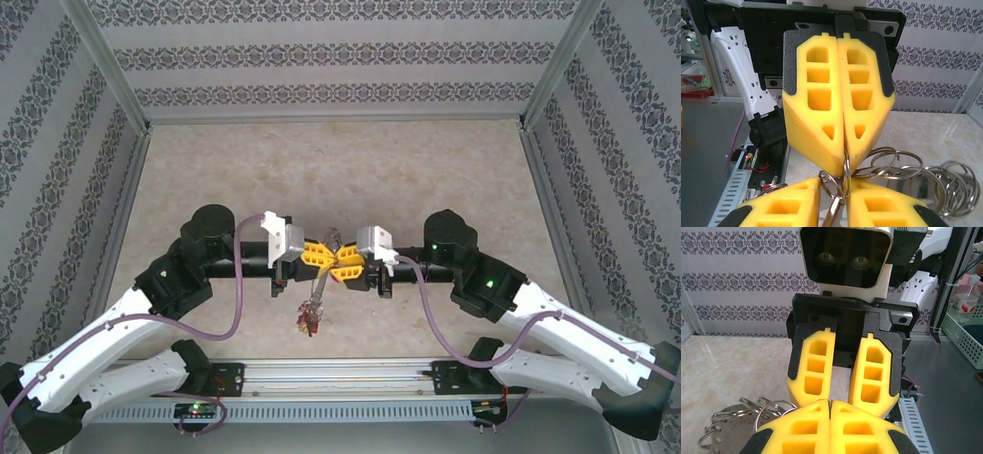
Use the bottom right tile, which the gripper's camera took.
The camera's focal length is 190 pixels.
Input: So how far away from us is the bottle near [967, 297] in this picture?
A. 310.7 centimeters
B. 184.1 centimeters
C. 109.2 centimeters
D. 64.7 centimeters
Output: D. 64.7 centimeters
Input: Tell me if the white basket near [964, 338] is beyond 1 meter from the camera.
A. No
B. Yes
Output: A. No
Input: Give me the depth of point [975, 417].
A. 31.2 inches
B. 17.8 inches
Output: B. 17.8 inches
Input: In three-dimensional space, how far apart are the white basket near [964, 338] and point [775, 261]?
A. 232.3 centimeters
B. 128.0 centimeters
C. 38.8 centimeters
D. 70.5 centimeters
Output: D. 70.5 centimeters
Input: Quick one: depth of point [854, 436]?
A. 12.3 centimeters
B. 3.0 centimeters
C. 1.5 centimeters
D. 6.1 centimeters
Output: D. 6.1 centimeters
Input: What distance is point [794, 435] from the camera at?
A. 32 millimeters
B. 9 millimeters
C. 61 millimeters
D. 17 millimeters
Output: C. 61 millimeters
